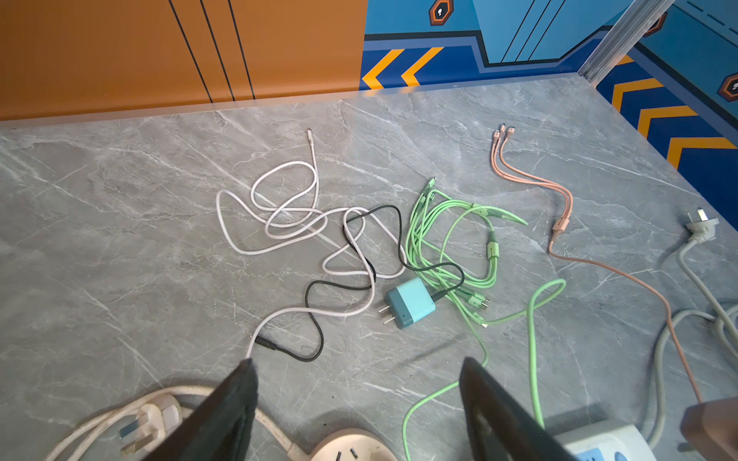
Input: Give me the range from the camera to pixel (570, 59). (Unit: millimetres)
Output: 614 millimetres
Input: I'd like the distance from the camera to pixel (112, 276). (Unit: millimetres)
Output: 295 millimetres
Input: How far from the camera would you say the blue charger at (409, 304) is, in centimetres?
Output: 29 centimetres
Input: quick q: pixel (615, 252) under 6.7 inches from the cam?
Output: nope
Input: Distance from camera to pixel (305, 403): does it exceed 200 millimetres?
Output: yep
